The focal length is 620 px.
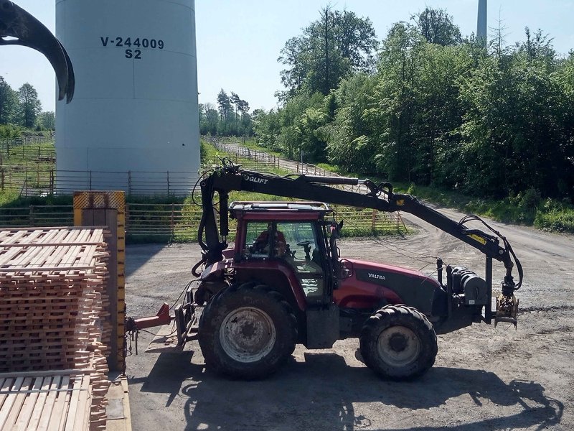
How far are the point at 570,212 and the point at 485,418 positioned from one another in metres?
22.0

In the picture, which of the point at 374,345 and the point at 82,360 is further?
the point at 374,345

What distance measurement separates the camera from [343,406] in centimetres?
847

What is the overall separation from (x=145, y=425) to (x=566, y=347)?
7.63m

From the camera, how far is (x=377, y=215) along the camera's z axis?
2731 cm

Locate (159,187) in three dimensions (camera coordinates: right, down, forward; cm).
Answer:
(-647, -144, 3155)

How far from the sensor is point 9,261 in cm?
626

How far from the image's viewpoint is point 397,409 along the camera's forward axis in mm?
8359

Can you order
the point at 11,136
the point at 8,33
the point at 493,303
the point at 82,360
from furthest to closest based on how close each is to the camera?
the point at 11,136 → the point at 493,303 → the point at 82,360 → the point at 8,33

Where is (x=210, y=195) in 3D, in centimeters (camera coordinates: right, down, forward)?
(-125, -32, 1012)

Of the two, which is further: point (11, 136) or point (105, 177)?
point (11, 136)

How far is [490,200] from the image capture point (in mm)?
33375

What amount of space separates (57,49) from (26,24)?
271mm

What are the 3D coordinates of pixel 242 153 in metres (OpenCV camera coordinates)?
(-4.92, -6.81, 68.19)

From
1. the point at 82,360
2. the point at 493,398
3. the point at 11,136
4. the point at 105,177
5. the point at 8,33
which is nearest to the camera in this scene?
the point at 8,33

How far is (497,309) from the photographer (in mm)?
10086

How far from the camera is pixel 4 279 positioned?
5547mm

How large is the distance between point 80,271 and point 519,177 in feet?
99.7

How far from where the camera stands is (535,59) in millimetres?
32719

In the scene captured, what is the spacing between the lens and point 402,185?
1671 inches

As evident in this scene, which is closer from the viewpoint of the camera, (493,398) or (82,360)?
(82,360)

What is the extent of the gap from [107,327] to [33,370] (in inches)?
140

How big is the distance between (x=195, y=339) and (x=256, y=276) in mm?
1392
